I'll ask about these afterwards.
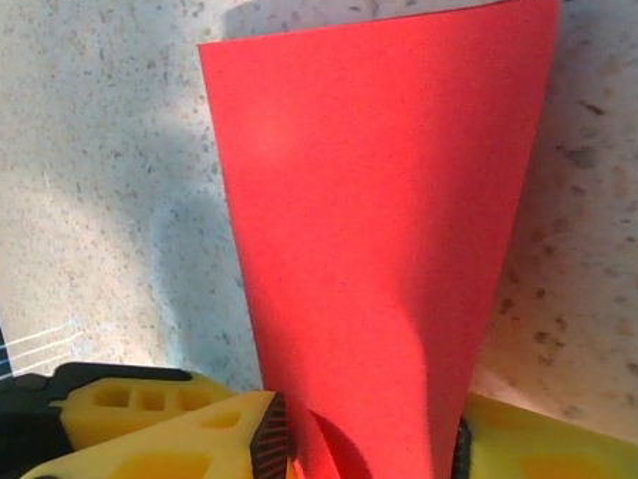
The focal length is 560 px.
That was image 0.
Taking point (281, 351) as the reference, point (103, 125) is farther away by 7.0cm.
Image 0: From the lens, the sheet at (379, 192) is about 11.3cm away.
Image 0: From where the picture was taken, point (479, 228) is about 9.7cm away.
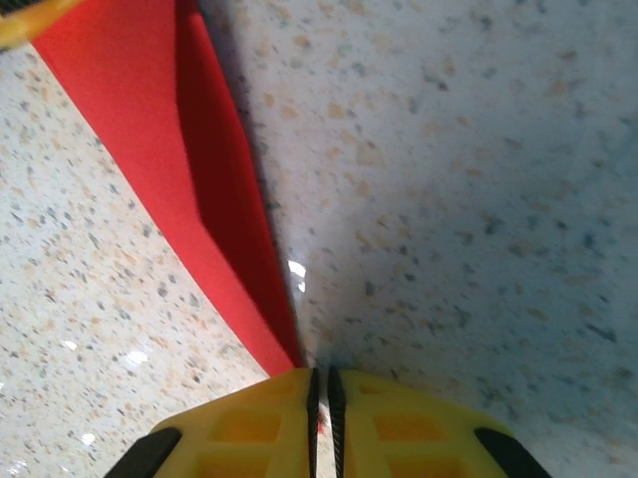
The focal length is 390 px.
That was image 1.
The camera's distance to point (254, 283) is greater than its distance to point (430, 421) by 2.1cm.
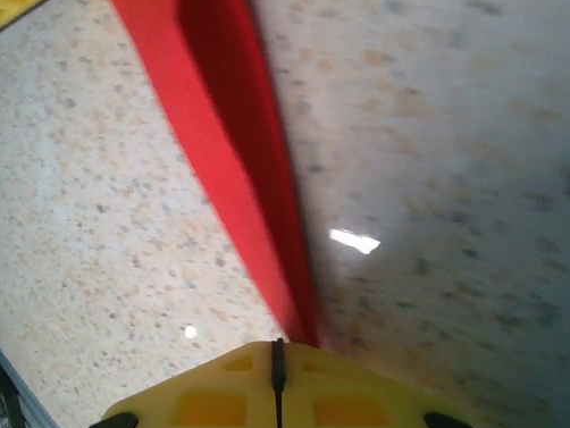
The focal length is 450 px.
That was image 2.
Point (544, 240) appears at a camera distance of 6.2cm.
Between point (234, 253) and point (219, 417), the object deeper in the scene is point (234, 253).
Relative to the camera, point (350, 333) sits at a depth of 9.2cm.
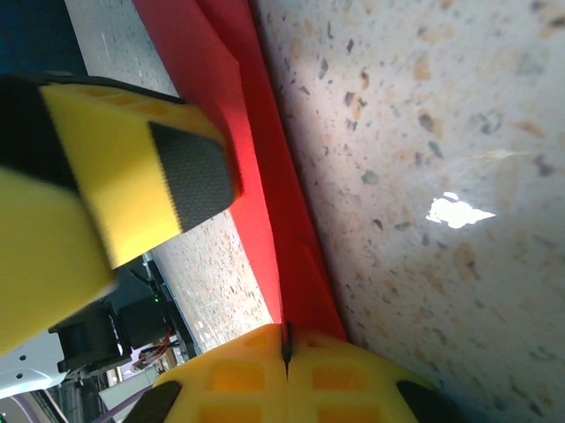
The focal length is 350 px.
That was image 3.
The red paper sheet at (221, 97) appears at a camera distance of 8.2cm.
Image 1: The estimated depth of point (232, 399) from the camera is 7.3cm.
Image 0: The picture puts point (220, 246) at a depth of 17.6cm.
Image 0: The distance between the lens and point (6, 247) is 48.3cm.
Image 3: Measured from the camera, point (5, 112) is 9.7cm away.
